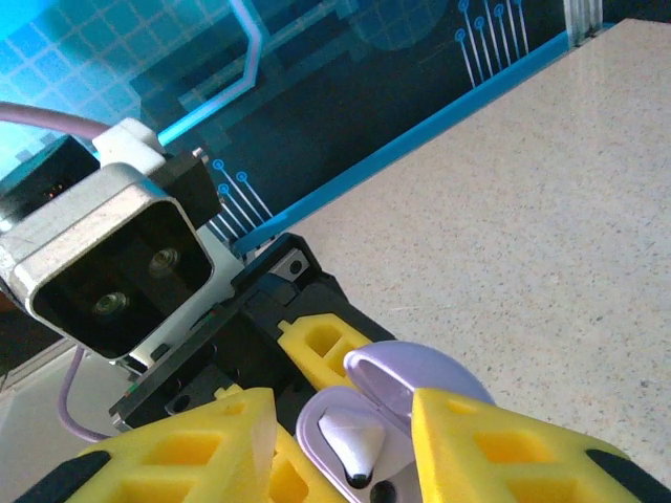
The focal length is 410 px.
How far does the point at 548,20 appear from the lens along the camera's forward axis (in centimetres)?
70.5

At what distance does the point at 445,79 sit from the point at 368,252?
1.199 feet

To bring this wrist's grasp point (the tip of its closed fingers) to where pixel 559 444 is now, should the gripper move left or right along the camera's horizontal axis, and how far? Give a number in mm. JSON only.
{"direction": "right", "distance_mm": 33}

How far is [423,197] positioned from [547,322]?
25.8 centimetres

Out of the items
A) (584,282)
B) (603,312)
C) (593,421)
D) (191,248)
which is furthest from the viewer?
(584,282)

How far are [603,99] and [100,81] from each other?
68.4cm

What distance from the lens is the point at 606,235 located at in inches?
16.23

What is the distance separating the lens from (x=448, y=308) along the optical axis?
0.440m

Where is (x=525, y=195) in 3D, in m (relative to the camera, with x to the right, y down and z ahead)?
(0.229, -0.073, 0.495)

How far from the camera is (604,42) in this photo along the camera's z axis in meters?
0.631

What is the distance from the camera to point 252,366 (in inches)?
6.06

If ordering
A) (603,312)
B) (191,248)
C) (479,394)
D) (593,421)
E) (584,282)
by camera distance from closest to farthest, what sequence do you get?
(479,394)
(191,248)
(593,421)
(603,312)
(584,282)

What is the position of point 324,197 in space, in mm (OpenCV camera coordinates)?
(-22, -102, 721)

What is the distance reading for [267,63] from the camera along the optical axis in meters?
0.609

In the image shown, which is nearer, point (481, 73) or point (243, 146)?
point (243, 146)

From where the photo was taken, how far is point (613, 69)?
576 millimetres

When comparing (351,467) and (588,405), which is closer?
(351,467)

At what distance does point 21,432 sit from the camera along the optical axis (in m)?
0.642

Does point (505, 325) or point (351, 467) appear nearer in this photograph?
point (351, 467)

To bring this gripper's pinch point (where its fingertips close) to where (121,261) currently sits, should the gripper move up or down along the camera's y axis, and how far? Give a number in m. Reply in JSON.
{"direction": "up", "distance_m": 0.033}

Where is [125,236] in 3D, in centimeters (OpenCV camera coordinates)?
(-5.3, -0.5, 10.2)

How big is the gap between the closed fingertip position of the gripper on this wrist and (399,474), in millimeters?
24

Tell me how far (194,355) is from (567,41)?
0.844 m

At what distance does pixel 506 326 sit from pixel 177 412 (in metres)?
0.339

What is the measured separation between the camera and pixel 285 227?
2.340 ft

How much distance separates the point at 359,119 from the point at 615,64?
384 mm

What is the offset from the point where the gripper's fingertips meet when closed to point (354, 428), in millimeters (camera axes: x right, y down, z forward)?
(3, 8, 7)
